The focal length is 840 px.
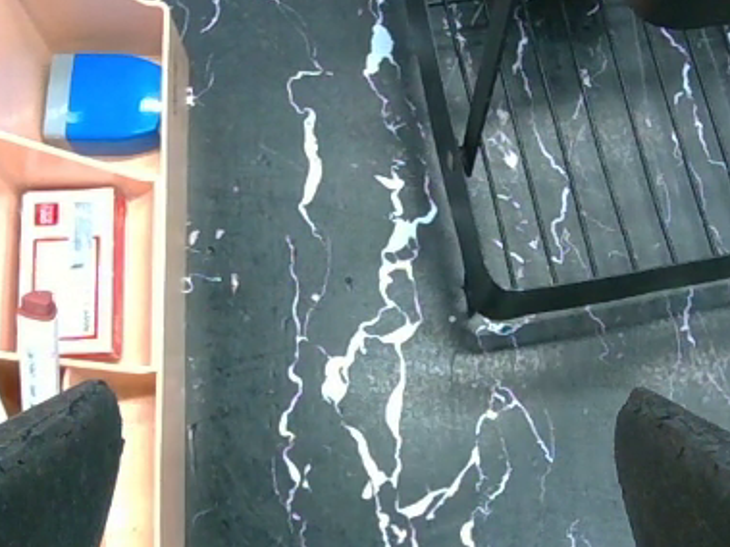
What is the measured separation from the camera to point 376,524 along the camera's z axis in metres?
0.345

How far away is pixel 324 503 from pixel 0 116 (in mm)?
203

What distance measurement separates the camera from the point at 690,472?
4.46 inches

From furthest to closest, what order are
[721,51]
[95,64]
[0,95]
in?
[721,51]
[95,64]
[0,95]

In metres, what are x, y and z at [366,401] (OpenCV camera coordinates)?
(0.001, 0.056, 0.360)

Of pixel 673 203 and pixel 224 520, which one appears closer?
pixel 224 520

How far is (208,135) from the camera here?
0.396 meters

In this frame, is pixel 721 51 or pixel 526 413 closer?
pixel 526 413

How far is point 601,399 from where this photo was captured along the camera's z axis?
359mm

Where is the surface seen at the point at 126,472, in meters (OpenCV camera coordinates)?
(-0.098, 0.082, 0.342)

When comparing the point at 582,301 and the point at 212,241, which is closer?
the point at 582,301

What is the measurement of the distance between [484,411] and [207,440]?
12.0 centimetres

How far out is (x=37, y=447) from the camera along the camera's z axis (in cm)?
11.3

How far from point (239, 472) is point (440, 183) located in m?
0.158

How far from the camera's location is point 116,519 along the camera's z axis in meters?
0.336

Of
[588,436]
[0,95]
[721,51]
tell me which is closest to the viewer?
[0,95]

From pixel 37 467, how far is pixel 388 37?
333mm

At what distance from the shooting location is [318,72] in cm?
40.5

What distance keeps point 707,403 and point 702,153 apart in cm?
11.9

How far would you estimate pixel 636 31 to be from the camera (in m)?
0.410

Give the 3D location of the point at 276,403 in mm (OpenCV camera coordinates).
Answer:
(-38, 56, 360)

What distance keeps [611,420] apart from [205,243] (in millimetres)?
197

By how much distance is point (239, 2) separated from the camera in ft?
1.363
